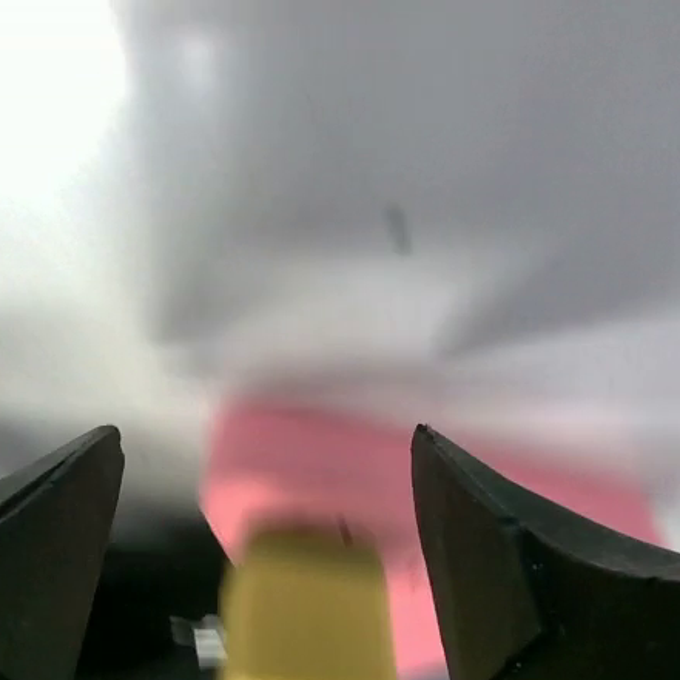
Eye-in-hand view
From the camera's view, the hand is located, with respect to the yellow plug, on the left.
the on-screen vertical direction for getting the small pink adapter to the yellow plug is down
